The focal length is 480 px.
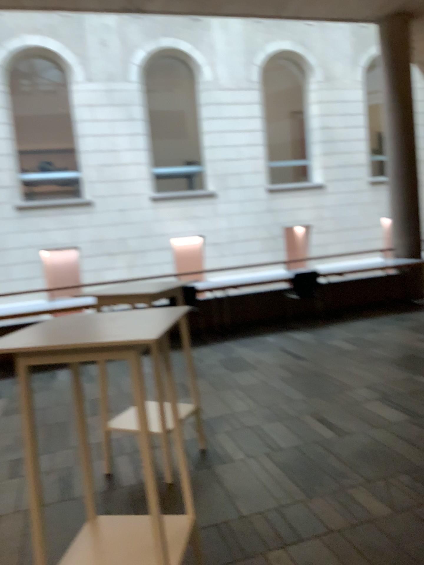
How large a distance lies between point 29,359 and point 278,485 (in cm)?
179

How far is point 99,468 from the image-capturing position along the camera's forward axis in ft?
10.1

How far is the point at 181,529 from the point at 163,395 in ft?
1.77

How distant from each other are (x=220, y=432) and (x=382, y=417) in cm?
119

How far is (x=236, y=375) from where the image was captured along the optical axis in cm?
484

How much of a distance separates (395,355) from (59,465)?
3428 millimetres

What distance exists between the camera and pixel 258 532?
7.64 ft

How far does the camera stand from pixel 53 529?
2469 mm

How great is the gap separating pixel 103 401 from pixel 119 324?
0.91 metres

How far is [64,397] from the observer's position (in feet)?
14.7

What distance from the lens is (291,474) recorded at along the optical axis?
9.25 feet

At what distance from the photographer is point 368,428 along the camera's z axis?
3.33m

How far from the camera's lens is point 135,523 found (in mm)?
1997

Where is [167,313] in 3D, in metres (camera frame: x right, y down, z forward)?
(-0.17, 0.12, 1.78)

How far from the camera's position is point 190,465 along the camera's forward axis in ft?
9.96

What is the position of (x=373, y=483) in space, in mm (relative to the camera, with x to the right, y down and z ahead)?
(889, 1124, 2645)

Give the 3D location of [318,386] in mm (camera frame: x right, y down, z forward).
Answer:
(940, 943, 4266)
